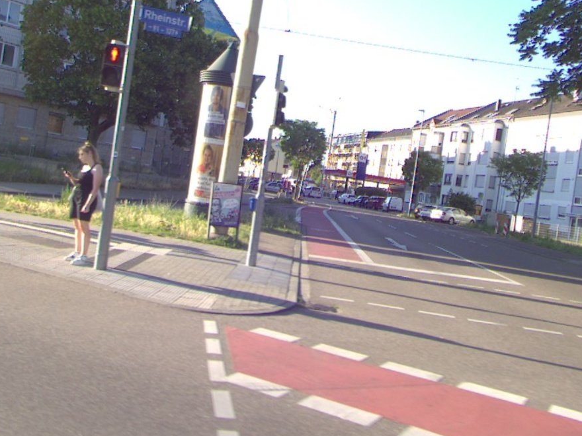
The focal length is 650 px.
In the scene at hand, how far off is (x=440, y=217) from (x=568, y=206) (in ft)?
60.6

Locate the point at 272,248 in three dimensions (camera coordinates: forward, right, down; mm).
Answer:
(14752, -426, 654)

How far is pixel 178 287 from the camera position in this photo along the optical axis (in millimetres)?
8190

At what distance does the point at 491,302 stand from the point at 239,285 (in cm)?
443

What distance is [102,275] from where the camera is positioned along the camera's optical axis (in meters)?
8.28

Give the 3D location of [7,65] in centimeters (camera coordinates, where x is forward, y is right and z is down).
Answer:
(4401, -1945, -1005)

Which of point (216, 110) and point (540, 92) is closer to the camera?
point (216, 110)

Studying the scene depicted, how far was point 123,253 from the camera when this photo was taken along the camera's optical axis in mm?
10337

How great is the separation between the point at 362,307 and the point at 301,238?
10.7 metres

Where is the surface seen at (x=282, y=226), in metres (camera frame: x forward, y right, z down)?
(21.06, -0.27, 0.24)

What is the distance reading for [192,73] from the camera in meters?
29.5

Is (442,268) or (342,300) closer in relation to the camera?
(342,300)

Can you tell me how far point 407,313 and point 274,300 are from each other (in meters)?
1.92

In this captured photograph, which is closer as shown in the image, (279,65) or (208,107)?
(279,65)

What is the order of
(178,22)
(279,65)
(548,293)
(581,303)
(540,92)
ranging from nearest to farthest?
(178,22), (279,65), (581,303), (548,293), (540,92)

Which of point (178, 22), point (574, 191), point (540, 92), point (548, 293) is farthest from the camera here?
point (574, 191)

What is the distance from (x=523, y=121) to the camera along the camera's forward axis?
74.5 m

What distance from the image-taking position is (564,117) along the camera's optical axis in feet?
222

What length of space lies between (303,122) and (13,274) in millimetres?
47424

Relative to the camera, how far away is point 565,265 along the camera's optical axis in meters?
23.0

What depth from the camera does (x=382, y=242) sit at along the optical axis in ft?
72.2

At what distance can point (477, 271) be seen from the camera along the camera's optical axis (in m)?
15.9

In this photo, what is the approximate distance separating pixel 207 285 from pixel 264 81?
21.1ft
